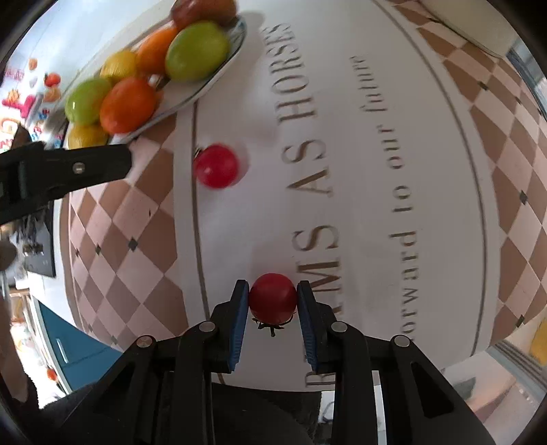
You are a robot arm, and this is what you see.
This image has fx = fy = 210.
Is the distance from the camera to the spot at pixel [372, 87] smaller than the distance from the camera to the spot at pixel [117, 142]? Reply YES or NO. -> YES
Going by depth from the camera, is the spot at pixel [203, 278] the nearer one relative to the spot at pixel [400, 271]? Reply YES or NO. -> NO
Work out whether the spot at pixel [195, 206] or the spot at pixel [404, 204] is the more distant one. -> The spot at pixel [195, 206], it's more distant.
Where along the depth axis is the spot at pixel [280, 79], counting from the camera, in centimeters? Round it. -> 14 centimetres or so.
